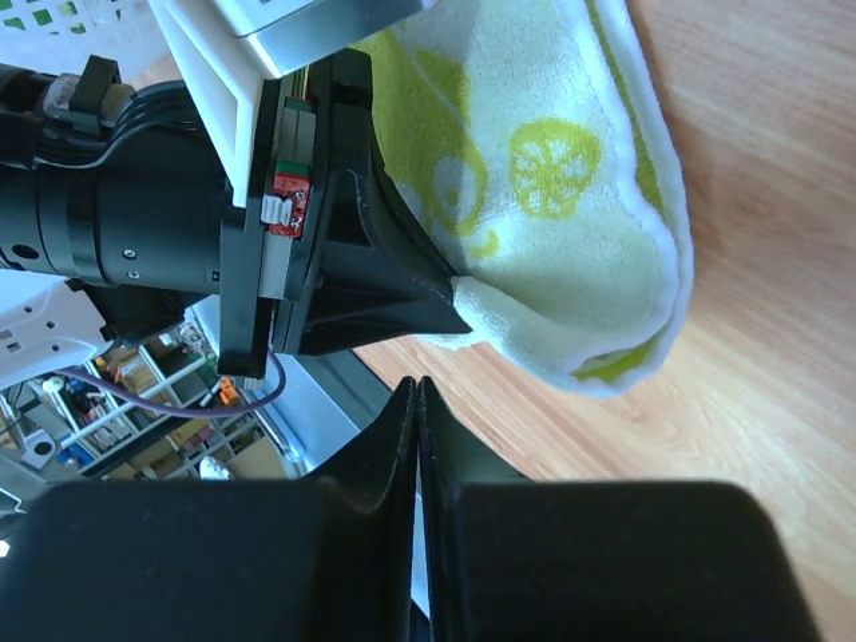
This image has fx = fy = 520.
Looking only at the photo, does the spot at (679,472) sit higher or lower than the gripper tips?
lower

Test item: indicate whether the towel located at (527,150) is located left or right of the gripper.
right

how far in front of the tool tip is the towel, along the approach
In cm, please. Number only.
5.2

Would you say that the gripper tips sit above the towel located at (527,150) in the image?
no

